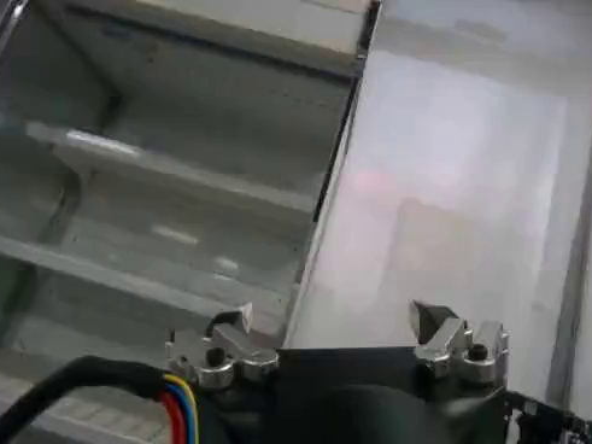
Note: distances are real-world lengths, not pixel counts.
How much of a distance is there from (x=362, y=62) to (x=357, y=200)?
763mm

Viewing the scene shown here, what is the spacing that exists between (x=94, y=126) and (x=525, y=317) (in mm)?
1893

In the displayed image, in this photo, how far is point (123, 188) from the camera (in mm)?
1562

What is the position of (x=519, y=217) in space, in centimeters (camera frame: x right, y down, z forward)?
(98.1, -1.9, 168.3)

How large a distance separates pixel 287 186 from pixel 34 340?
3.382 ft

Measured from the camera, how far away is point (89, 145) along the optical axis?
1.248 m

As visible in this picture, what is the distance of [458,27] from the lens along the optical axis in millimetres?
1896

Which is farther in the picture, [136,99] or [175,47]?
[136,99]

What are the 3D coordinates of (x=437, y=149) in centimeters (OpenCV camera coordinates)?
(63.6, -32.7, 176.0)

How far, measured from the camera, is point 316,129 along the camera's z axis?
1.477m

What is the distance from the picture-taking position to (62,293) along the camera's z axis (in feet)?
4.760

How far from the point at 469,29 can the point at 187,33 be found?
1.421m

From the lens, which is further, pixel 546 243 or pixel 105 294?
pixel 546 243

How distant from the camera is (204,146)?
1.615 meters

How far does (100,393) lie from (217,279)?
495mm

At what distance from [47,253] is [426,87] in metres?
1.625

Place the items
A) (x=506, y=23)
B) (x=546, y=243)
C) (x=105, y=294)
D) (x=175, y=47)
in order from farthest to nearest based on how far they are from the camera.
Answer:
(x=506, y=23)
(x=546, y=243)
(x=105, y=294)
(x=175, y=47)

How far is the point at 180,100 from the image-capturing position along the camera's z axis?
160.0 centimetres

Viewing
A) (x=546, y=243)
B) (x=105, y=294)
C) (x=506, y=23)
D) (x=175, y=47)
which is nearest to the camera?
(x=175, y=47)

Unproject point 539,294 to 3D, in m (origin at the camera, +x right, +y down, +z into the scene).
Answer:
(1.038, 0.310, 1.617)

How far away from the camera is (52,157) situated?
140.7cm

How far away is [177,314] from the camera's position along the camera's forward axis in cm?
141.2
